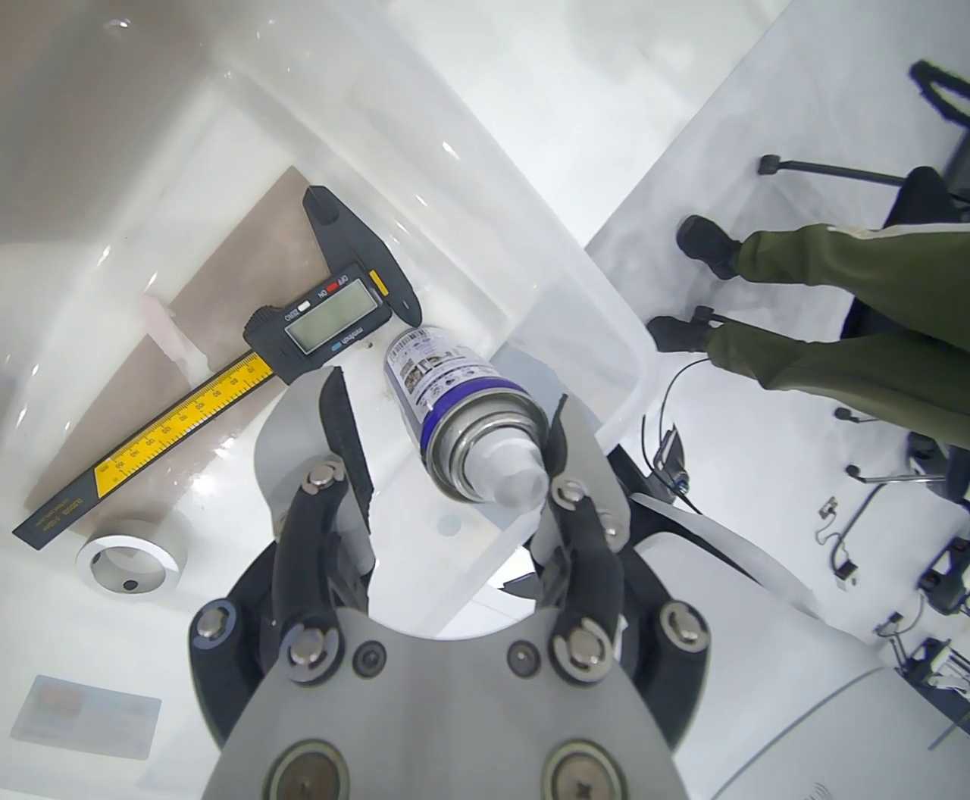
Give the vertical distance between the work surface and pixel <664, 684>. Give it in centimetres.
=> Its height is 16.7 centimetres.
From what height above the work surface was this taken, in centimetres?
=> It's 19.2 centimetres up.
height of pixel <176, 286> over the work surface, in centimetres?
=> Its height is 0.0 centimetres.
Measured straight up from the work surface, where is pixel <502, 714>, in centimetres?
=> Its height is 16.5 centimetres.
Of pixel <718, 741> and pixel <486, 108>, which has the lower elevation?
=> It's pixel <486, 108>.
